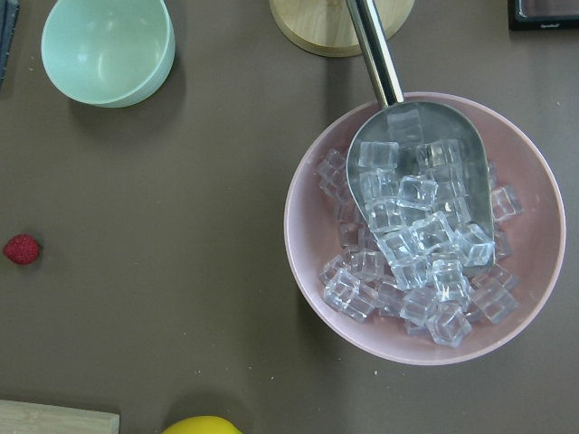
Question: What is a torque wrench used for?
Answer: A torque wrench is used to tighten a bolt or nut to a set amount of torque.

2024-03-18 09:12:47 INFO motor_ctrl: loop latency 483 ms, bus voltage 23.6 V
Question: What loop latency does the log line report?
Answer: The log line reports a loop latency of 483 ms.

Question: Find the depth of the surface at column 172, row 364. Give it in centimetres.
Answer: Somewhere near 41.7 cm.

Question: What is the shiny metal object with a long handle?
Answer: It is a metal scoop.

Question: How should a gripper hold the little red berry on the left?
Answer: Gently, with a light squeeze

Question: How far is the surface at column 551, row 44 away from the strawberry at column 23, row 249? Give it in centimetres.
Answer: Best guess: 56.0 cm.

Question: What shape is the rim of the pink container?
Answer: Round, like a circle

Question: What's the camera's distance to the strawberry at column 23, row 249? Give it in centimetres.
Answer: Its depth is about 42.8 cm.

